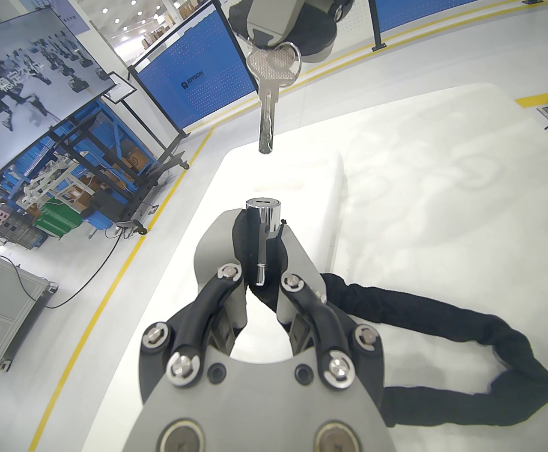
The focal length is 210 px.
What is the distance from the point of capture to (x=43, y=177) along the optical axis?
1818 millimetres

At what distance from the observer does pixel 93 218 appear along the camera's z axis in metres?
2.320

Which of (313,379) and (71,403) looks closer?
(313,379)

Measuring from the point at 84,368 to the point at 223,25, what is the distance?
331.5 centimetres

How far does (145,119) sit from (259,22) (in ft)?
11.414

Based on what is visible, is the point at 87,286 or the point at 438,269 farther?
the point at 87,286

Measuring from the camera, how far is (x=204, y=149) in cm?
255.1

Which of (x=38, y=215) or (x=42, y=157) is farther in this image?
(x=38, y=215)

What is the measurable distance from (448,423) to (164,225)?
196.9 centimetres

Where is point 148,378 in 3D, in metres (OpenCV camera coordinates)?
(-0.037, 0.049, 0.064)

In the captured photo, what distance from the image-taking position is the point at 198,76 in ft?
8.477

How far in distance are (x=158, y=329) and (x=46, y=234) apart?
5800mm

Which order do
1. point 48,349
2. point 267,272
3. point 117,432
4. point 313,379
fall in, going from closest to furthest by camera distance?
point 313,379 < point 267,272 < point 117,432 < point 48,349

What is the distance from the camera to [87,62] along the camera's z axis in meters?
1.737

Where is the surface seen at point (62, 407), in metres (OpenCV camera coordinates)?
(-1.208, 1.077, 1.072)

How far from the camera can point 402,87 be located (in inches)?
57.10

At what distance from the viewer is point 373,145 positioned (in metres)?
0.357

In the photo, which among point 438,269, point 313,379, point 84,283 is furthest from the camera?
point 84,283

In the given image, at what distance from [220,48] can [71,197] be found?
2486mm

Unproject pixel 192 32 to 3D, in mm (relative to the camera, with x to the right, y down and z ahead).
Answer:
(-798, -2269, 2206)

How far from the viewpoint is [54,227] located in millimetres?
3250

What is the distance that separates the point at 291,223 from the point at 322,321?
215mm

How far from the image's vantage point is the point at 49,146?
2.249m
